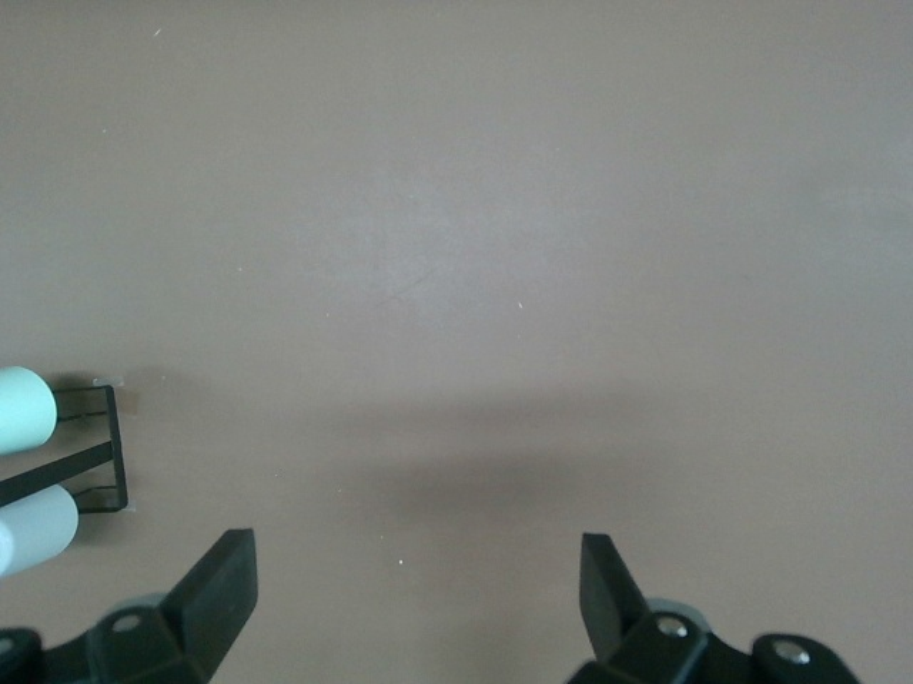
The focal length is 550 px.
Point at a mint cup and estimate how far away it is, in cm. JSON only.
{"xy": [22, 406], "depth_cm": 45.8}
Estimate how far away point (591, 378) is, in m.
0.57
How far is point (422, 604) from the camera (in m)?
0.58
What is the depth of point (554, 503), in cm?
57.8
